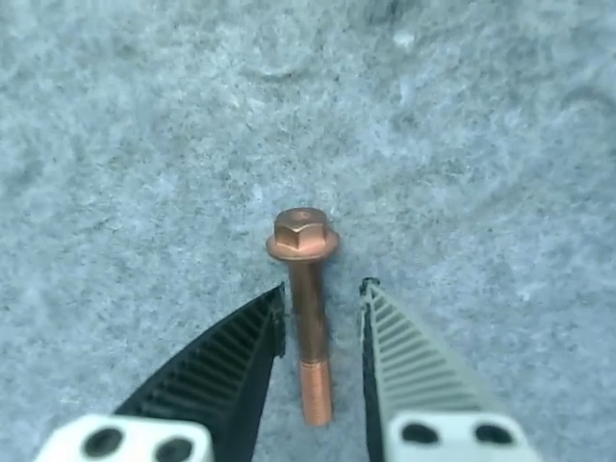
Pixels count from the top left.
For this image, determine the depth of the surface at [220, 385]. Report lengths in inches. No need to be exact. 4 inches
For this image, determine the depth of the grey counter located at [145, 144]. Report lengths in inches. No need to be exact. 5 inches
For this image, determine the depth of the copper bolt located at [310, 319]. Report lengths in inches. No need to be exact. 5 inches
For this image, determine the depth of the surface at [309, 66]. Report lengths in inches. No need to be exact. 4 inches
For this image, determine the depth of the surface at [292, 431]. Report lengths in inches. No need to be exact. 6 inches
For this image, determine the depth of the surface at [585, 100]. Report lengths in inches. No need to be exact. 4 inches
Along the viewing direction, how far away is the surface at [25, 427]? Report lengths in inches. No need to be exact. 6 inches
